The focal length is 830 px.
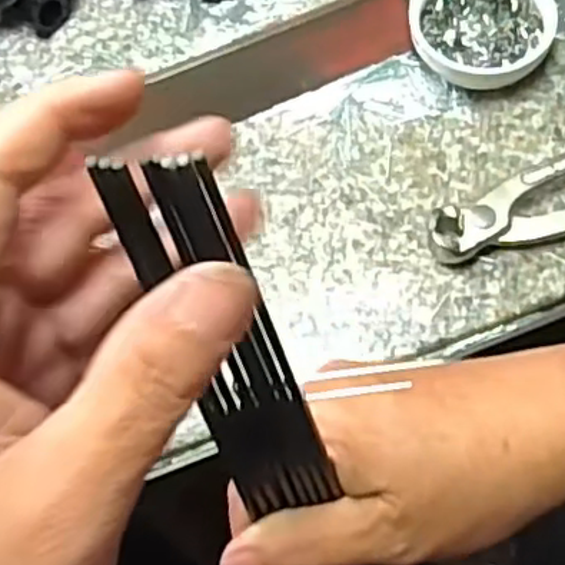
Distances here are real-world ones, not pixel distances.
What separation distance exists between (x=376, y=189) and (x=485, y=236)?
0.06 meters

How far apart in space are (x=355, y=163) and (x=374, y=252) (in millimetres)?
49

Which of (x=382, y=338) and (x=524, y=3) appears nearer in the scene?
(x=382, y=338)

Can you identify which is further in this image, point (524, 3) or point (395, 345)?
point (524, 3)

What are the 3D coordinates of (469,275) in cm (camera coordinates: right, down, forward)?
(8.5, -0.4, 37.6)

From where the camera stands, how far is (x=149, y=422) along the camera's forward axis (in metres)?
0.16

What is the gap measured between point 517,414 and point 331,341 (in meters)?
0.12

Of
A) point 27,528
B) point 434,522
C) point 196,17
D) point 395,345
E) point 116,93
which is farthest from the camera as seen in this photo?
point 196,17

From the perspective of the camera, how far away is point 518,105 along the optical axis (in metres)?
0.41

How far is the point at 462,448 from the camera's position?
259 millimetres

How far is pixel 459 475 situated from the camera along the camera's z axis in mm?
257

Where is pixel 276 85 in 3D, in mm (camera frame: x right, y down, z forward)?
(-3, -103, 422)

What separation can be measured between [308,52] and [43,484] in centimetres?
31.0

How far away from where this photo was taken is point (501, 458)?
25.7 centimetres

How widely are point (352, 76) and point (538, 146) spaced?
4.02 inches

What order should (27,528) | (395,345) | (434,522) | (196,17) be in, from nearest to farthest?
(27,528), (434,522), (395,345), (196,17)

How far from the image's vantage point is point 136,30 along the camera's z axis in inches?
17.96

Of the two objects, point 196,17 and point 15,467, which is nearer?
point 15,467

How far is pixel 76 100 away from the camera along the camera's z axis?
177 mm

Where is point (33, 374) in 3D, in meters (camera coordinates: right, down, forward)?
(-0.055, 0.019, 0.194)

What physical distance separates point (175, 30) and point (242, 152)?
9.4 centimetres

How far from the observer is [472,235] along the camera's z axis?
1.208 feet

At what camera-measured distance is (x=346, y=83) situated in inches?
16.61
